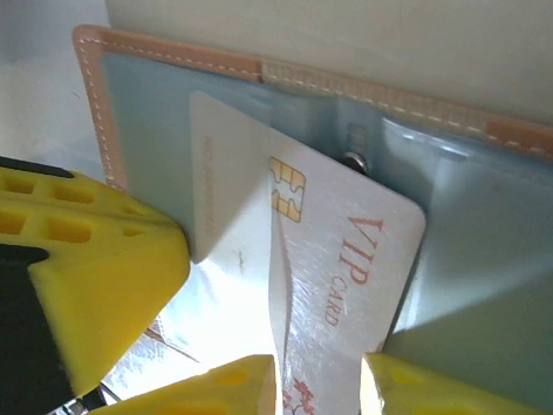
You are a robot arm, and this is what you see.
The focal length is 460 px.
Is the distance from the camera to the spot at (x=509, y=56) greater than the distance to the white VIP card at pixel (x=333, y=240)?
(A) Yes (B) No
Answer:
(B)
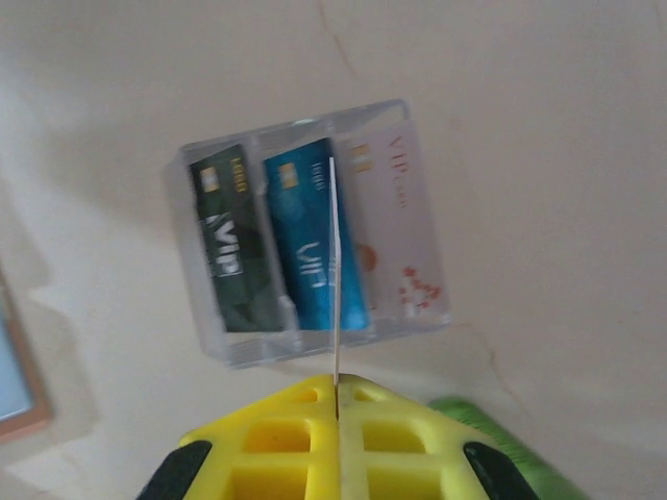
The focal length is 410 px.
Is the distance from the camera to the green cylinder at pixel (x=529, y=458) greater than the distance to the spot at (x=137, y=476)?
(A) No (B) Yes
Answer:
(A)
